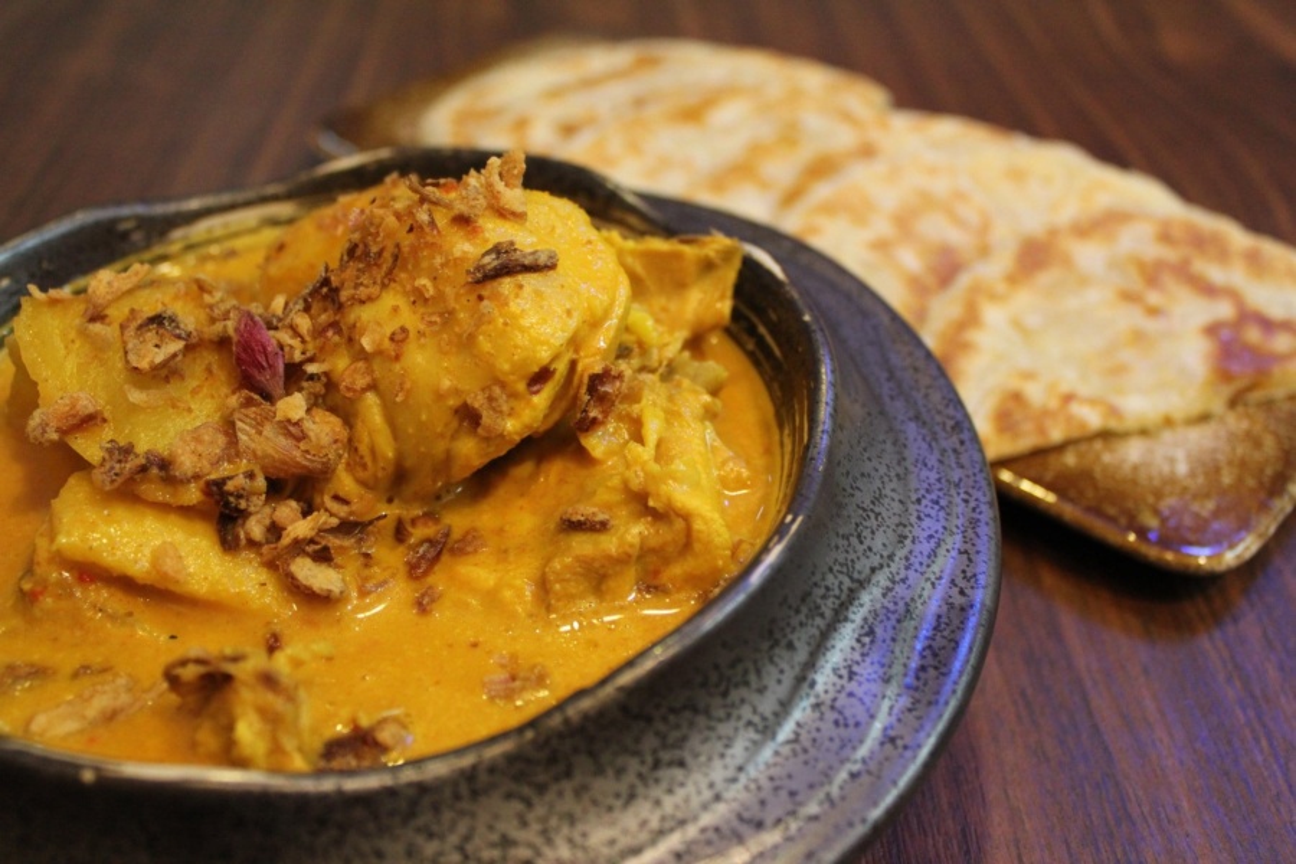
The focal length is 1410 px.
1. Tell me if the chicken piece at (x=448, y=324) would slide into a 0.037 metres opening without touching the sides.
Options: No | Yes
No
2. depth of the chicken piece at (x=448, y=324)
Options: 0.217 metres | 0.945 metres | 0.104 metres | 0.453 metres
0.217 metres
